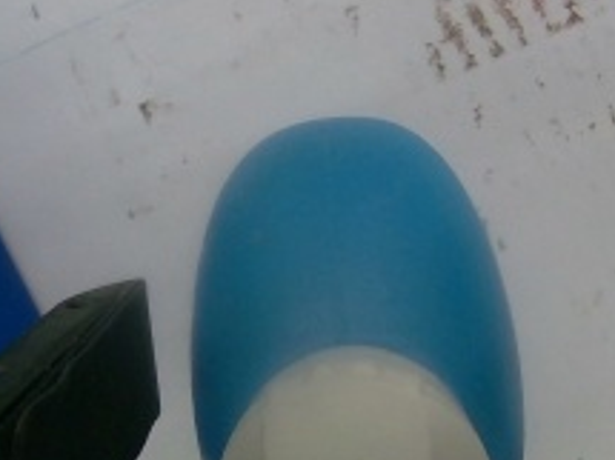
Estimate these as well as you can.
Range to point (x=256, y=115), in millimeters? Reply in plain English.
I'd estimate 254 millimeters.
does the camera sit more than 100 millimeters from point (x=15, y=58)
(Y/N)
Y
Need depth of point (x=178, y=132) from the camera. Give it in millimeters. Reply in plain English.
Somewhere near 257 millimeters.
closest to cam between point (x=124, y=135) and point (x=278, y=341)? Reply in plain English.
Should be point (x=278, y=341).
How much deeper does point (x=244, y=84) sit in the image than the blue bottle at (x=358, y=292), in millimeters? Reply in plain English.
It's 168 millimeters farther away.
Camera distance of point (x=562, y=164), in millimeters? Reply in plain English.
It's about 245 millimeters away.
